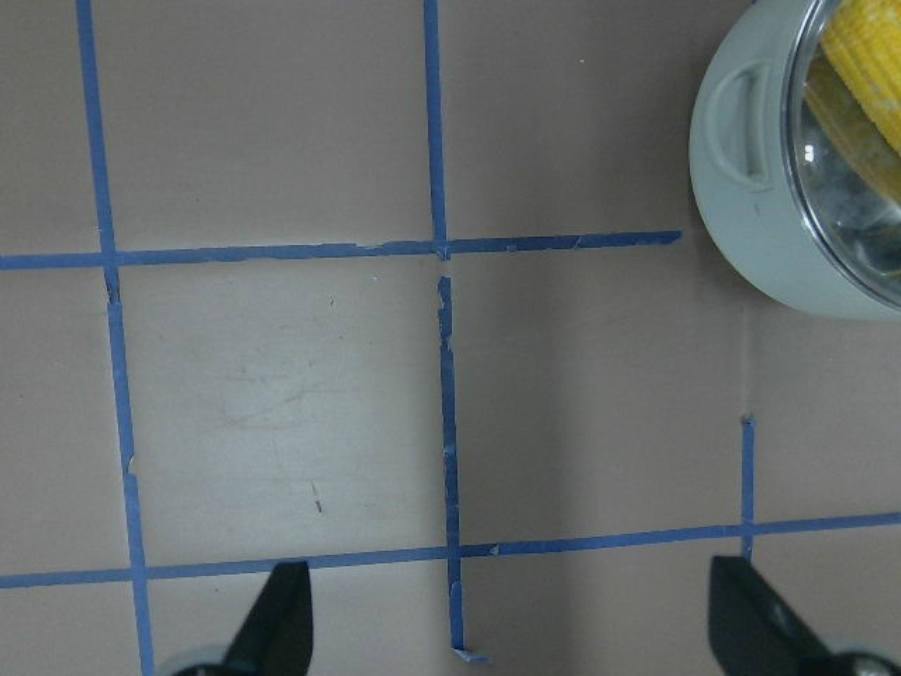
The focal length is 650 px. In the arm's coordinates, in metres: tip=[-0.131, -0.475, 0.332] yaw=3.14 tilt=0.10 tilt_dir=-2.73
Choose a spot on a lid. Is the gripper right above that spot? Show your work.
Lid: pixel (842, 109)
Spot straight below the gripper: (434, 384)
Error right in the picture ≈ 0.287 m
Error up in the picture ≈ 0.189 m
Picture right, in the arm's axes = (cos(yaw), sin(yaw)) = (cos(3.14), sin(3.14)) = (-1.000, 0.002)
Picture up, in the arm's axes = (-sin(yaw), cos(yaw)) = (-0.002, -1.000)
Move = error right · picture right + error up · picture up = 0.287 · (-1.000, 0.002) + 0.189 · (-0.002, -1.000) = (-0.287, -0.188) m
Target = tip + move = (-0.131, -0.475) + (-0.287, -0.188) = (-0.418, -0.663) m
Distance to move = √((-0.287)² + (-0.188)²) = 0.343 m
Lined up (within 0.02 m)? 0.343 ≥ 0.02, so no
